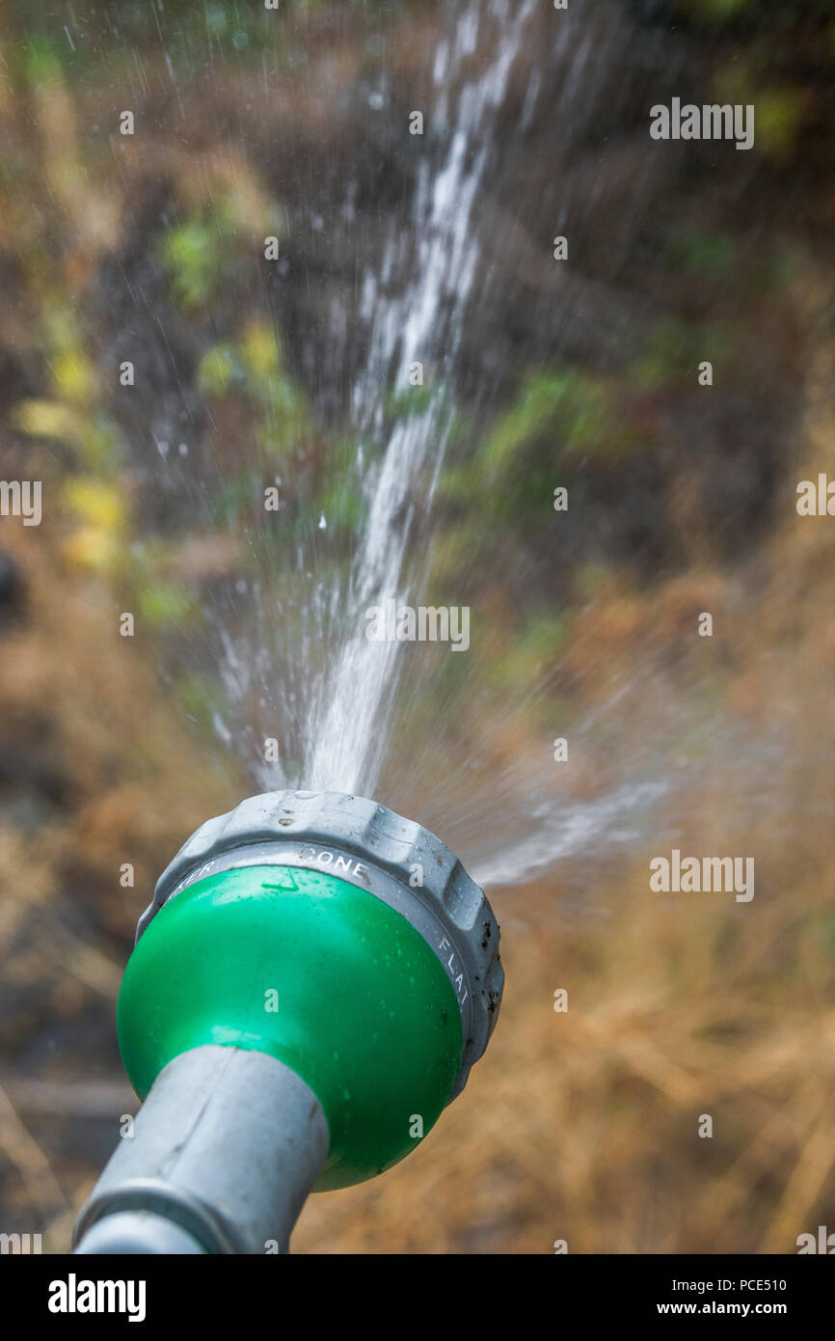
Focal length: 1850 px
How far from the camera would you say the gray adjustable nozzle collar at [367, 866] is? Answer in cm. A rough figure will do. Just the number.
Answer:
31
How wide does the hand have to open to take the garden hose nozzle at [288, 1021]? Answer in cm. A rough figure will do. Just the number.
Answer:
6
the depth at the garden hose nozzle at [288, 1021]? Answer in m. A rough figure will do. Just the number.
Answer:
0.29
